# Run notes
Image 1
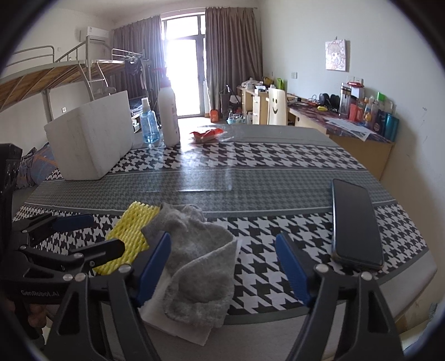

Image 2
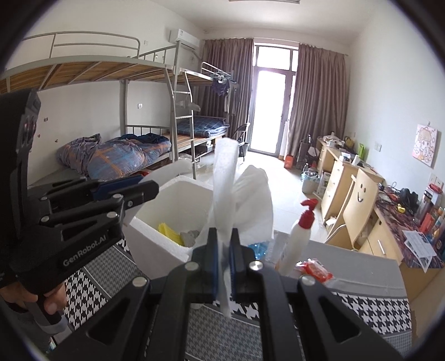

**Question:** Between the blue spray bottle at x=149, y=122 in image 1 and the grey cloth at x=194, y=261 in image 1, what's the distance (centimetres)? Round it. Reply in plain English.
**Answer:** Just about 41 cm.

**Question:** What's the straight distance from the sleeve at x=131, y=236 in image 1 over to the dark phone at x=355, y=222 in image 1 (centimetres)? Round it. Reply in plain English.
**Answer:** roughly 27 cm

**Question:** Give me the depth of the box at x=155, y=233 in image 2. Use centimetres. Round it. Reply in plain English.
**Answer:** That's 21 cm.

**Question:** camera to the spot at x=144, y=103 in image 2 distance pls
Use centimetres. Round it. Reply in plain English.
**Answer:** The camera is 238 cm from the spot at x=144, y=103 in image 2.

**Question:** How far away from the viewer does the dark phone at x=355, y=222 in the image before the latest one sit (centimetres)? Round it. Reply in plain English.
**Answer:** 17 cm, roughly.

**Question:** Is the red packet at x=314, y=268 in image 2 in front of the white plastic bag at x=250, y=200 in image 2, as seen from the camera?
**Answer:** no

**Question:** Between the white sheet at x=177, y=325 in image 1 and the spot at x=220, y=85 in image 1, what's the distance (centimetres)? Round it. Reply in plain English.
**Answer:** About 383 cm apart.

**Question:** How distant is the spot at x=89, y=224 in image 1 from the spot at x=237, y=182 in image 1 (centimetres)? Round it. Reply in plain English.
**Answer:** Just about 22 cm.

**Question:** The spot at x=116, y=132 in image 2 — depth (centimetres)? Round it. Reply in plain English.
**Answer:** Somewhere near 207 cm.

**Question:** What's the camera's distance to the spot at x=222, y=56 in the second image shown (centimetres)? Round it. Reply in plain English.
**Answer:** Its depth is about 301 cm.

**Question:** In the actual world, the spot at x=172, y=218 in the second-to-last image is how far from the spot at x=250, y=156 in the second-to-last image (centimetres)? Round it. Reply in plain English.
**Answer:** My estimate is 23 cm.

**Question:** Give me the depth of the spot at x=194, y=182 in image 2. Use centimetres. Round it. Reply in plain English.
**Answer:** It's about 35 cm away.

